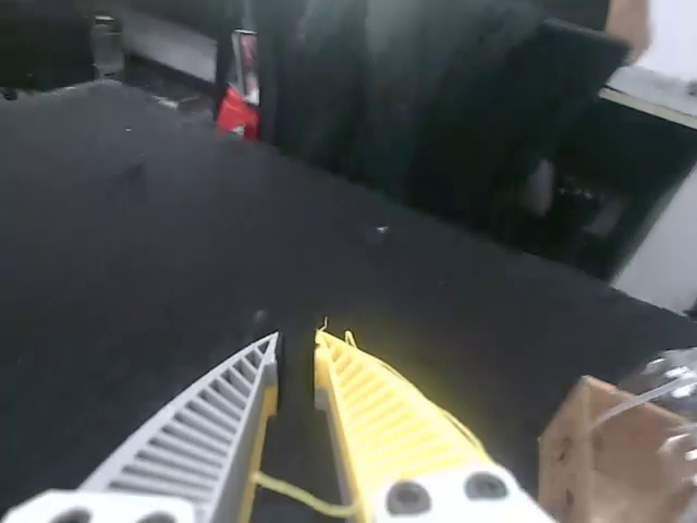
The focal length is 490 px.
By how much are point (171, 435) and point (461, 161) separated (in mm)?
634

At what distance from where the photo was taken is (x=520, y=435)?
34.4 cm

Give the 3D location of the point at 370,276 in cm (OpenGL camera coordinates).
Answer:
(3.4, -2.0, -45.1)

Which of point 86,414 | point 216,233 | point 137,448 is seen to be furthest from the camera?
point 216,233

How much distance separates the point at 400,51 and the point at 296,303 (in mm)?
375

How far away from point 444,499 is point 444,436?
0.02 m

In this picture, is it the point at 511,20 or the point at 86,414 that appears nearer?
the point at 86,414

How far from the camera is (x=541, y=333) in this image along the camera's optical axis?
43.5 centimetres

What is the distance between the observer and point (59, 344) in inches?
12.81

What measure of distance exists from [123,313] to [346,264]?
0.20 m

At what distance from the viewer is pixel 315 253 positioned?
0.46 m

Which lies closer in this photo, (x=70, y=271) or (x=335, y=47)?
(x=70, y=271)

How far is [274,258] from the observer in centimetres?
44.4

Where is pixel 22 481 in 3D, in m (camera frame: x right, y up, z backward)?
(-0.162, -0.118, -0.255)

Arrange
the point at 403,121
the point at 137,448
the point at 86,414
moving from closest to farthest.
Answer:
the point at 137,448
the point at 86,414
the point at 403,121

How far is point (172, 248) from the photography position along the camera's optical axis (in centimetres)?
42.7

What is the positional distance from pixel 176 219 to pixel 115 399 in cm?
20.3

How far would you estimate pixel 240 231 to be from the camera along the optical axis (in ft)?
1.53

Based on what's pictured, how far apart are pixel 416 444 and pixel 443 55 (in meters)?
0.58

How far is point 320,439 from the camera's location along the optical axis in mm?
307

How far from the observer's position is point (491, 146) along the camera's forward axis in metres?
0.65

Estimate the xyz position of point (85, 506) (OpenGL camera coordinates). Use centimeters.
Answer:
(-3.5, -3.5, -6.9)

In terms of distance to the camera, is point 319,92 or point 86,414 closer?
point 86,414
